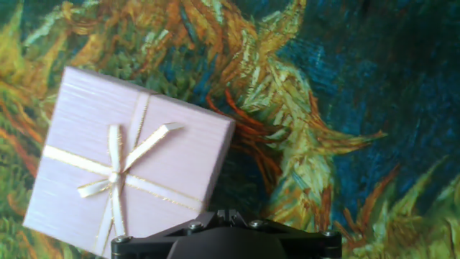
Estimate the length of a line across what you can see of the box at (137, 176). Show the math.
Real size: about 14.7 cm
Endpoints: (45, 145), (208, 201)
Apparent size = sqrt((208 - 45)^2 + (201 - 145)^2) = 172 px
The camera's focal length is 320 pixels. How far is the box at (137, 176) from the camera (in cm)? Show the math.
Distance from the camera = focal length * real size / apparent size = 320 * 14.7 / 172 = 27.3 cm
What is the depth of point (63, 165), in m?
0.278
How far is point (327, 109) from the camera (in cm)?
32.6
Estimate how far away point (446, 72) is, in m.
0.311
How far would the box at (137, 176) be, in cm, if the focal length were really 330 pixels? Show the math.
Distance from the camera = focal length * real size / apparent size = 330 * 14.7 / 172 = 28.2 cm
